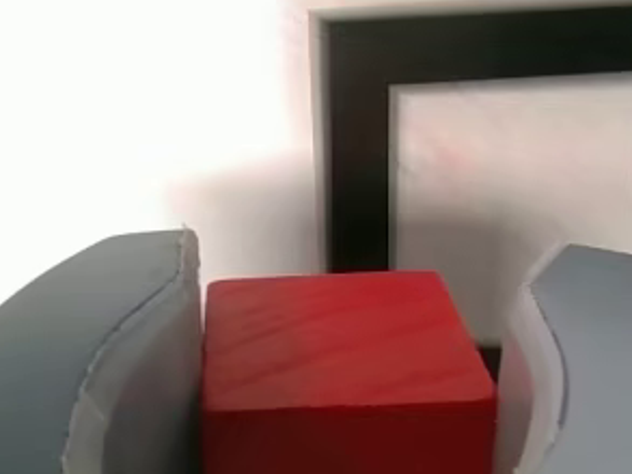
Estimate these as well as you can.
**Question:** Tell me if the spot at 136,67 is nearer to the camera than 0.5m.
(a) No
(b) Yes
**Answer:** (b) Yes

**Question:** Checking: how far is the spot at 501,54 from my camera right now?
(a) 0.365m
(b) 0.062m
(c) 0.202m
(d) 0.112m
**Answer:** (c) 0.202m

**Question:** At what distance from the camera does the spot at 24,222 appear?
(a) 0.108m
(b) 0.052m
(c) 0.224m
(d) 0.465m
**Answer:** (c) 0.224m

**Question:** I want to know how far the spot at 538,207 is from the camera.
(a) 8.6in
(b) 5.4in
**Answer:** (a) 8.6in

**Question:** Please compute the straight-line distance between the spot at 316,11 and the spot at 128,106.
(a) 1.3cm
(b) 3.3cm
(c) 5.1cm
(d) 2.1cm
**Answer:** (c) 5.1cm

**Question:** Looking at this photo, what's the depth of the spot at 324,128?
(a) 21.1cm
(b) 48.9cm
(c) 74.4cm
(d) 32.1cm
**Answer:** (a) 21.1cm

